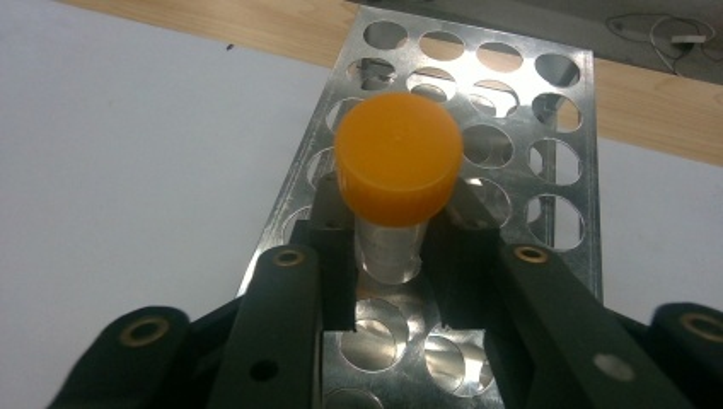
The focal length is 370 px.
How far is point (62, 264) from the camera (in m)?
0.179
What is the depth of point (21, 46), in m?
0.247
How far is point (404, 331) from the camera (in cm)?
8.7
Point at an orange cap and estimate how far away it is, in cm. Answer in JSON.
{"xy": [398, 144], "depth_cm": 5.2}
